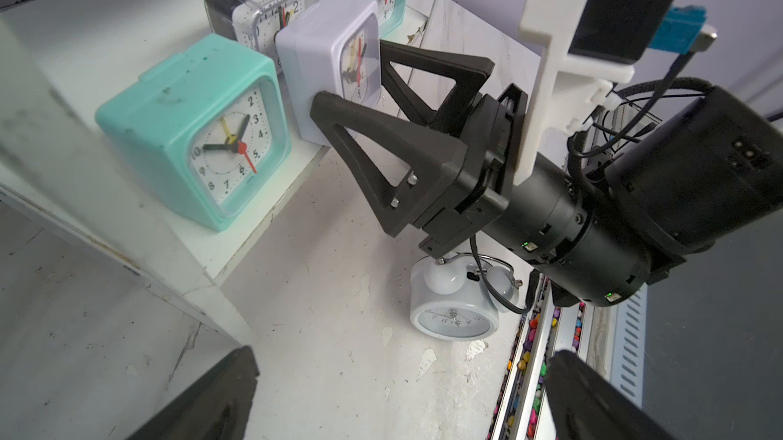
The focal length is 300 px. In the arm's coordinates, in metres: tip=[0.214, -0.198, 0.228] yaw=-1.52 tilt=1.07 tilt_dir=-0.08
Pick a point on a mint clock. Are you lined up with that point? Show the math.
Mint clock: at (194, 125)
Where the gripper would land if it went straight down: (350, 393)
Offset right in the picture ≈ -0.081 m
Offset up in the picture ≈ 0.069 m
Picture right, in the arm's axes = (cos(yaw), sin(yaw)) = (cos(-1.52), sin(-1.52)) = (0.051, -0.999)
Picture up, in the arm's axes = (-sin(yaw), cos(yaw)) = (0.999, 0.051)
Move = offset right · picture right + offset up · picture up = -0.081 · (0.051, -0.999) + 0.069 · (0.999, 0.051) = (0.065, 0.084) m
Goal = tip + move = (0.214, -0.198) + (0.065, 0.084) = (0.279, -0.114) m
Distance to move = √(0.065² + 0.084²) = 0.106 m
Lined up (within 0.02 m)? 0.106 ≥ 0.02, so no
